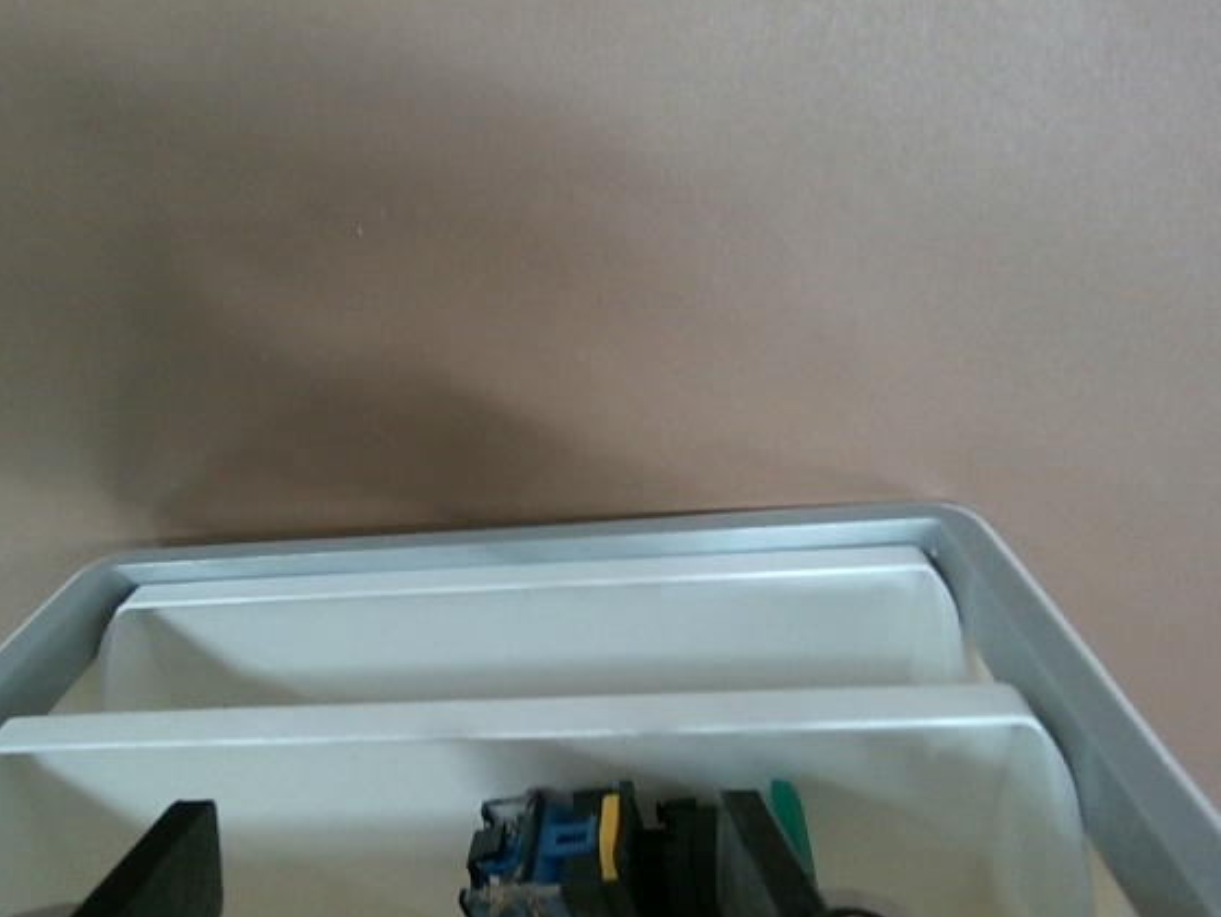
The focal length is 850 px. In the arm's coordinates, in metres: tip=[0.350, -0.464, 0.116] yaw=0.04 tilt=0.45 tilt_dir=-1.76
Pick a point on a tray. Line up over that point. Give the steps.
Tray: at (478, 743)
Where the gripper would land: (474, 813)
Gap right in the picture ≈ -0.004 m
Gap up in the picture ≈ -0.011 m (measured in the arm's xy plane; from this camera angle, the point appears above the landing spot)
Picture right, in the arm's axes = (cos(yaw), sin(yaw)) = (cos(0.04), sin(0.04)) = (0.999, 0.040)
Picture up, in the arm's axes = (-sin(yaw), cos(yaw)) = (-0.040, 0.999)
Move = gap right × picture right + gap up × picture up = -0.004 × (0.999, 0.040) + (-0.011) × (-0.040, 0.999) = (-0.004, -0.011) m
Target = tip + move = (0.350, -0.464) + (-0.004, -0.011) = (0.346, -0.475) m
Length of the move = √((-0.004)² + (-0.011)²) = 0.012 m
Lined up before moving (within 0.02 m)? 0.012 < 0.02, so yes
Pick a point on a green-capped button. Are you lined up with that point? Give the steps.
Green-capped button: at (609, 863)
Where the gripper would land: (474, 813)
Gap right in the picture ≈ 0.027 m
Gap up in the picture ≈ -0.021 m
Picture right, in the arm's axes = (cos(yaw), sin(yaw)) = (cos(0.04), sin(0.04)) = (0.999, 0.040)
Picture up, in the arm's axes = (-sin(yaw), cos(yaw)) = (-0.040, 0.999)
Move = gap right × picture right + gap up × picture up = 0.027 × (0.999, 0.040) + (-0.021) × (-0.040, 0.999) = (0.028, -0.020) m
Target = tip + move = (0.350, -0.464) + (0.028, -0.020) = (0.378, -0.484) m
Length of the move = √(0.028² + (-0.020)²) = 0.034 m
Lined up (within 0.02 m)? 0.034 ≥ 0.02, so no
